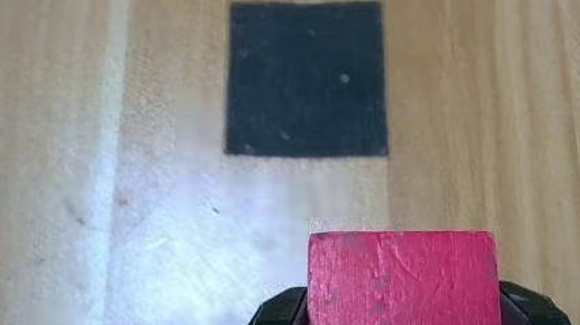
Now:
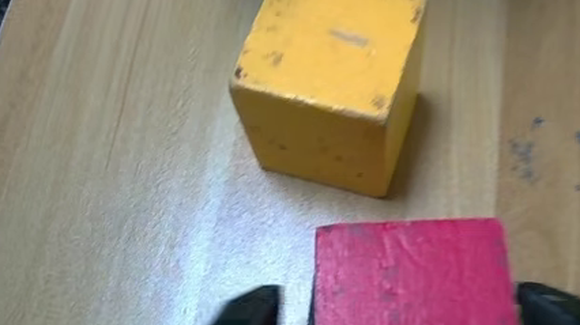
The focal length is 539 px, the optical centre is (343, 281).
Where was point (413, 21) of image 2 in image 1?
out of view
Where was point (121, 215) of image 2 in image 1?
out of view
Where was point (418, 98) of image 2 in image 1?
out of view
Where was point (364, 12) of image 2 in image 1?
out of view
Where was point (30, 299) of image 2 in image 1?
out of view
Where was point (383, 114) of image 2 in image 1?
out of view
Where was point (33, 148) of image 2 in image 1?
out of view
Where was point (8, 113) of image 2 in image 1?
out of view
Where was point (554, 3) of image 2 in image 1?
out of view
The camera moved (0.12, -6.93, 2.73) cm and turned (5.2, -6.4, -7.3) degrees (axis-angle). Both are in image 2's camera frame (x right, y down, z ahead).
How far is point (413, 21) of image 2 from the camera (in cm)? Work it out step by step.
In image 1: out of view, so can't triangulate
Depth by eye: about 13.0 cm
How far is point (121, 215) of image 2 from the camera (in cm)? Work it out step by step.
In image 1: out of view, so can't triangulate
Depth by eye: about 16.0 cm
